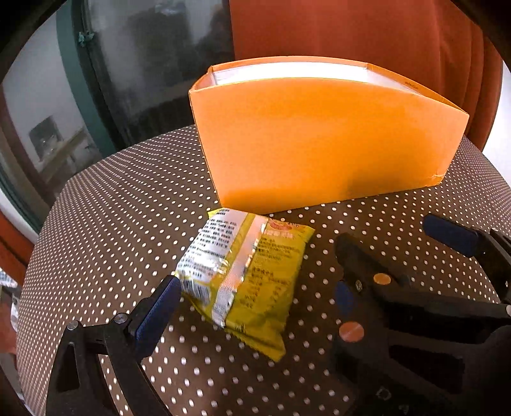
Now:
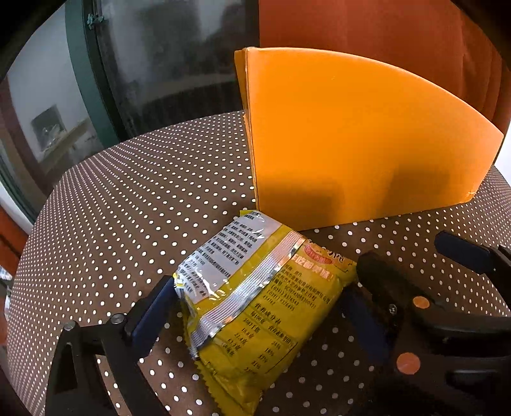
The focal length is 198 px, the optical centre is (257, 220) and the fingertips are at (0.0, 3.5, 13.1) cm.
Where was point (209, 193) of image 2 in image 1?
[197, 194]
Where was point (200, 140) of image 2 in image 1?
[190, 148]
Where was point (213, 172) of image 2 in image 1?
[200, 176]
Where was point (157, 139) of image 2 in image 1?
[149, 148]
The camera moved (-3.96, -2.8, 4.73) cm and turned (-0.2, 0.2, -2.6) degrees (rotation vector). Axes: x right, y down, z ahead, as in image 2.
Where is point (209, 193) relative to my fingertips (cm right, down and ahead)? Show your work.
In image 1: (197, 194)
Lens distortion: too large to triangulate
Estimated depth ≈ 15.1 cm
Right of the camera = (x - centre x) * depth / focal length = (209 - 257) * 15.1 / 198 = -3.7 cm
Down from the camera = (y - centre y) * depth / focal length = (193 - 220) * 15.1 / 198 = -2.1 cm
From the fingertips = (right, down, depth) - fingertips = (-3.7, -2.1, 15.1) - (0.0, 3.5, 13.1) = (-3.7, -5.6, 2.0) cm
Between the fingers? no
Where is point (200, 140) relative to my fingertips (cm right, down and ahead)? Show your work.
In image 1: (190, 148)
Lens distortion: too large to triangulate
Estimated depth ≈ 21.2 cm
Right of the camera ≈ -6.7 cm
Down from the camera ≈ -9.3 cm
From the fingertips = (right, down, depth) - fingertips = (-6.7, -9.3, 21.2) - (0.0, 3.5, 13.1) = (-6.7, -12.8, 8.1) cm
Between the fingers? no
